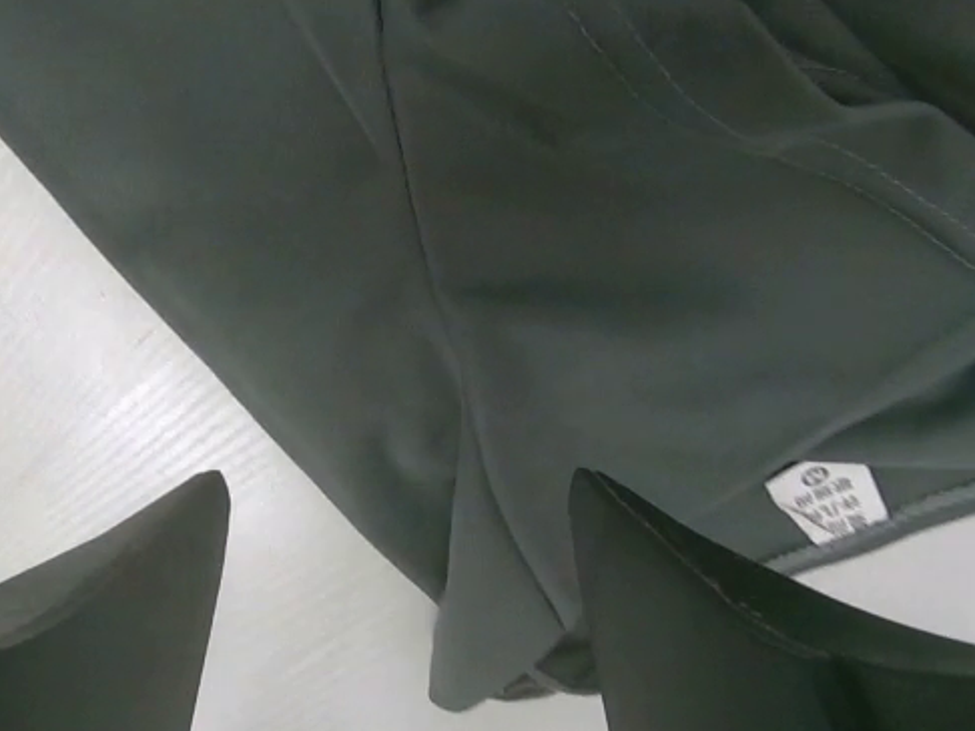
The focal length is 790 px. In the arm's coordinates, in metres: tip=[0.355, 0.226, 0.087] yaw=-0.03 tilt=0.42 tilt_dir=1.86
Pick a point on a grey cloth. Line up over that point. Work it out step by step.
Grey cloth: pixel (659, 205)
Where the gripper would land: (432, 363)
Error right in the picture: about 0.053 m
Error up in the picture: about 0.044 m
Picture right, in the arm's axes = (cos(yaw), sin(yaw)) = (cos(-0.03), sin(-0.03)) = (1.000, -0.030)
Picture up, in the arm's axes = (-sin(yaw), cos(yaw)) = (0.030, 1.000)
Move = error right * picture right + error up * picture up = 0.053 * (1.000, -0.030) + 0.044 * (0.030, 1.000) = (0.054, 0.042) m
New position = tip + move = (0.355, 0.226) + (0.054, 0.042) = (0.409, 0.268) m
Length of the move = sqrt(0.054^2 + 0.042^2) = 0.068 m
Already lined up (within 0.02 m)? 0.068 >= 0.02, so no
